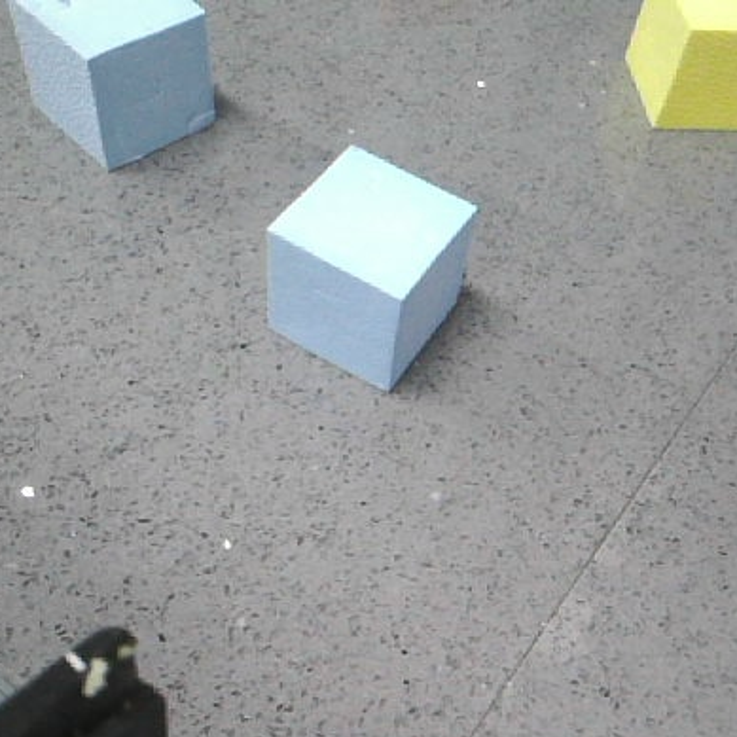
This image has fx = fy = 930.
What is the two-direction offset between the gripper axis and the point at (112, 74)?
Roughly 14.3 centimetres left and 7.3 centimetres up.
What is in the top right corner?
It is a yellow block, partly cut off by the edge of the picture.
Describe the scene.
Two light blue blocks and a yellow block sit apart from each other on a speckled grey surface. The yellow block and one blue block are cut off by the edges of the picture. A dark gripper part with pale marks shows at the bottom left.
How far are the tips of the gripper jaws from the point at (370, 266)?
24.6 centimetres.
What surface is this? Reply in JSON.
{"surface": "speckled grey floor", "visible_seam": true}
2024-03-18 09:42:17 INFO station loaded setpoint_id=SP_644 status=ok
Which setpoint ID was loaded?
SP_644
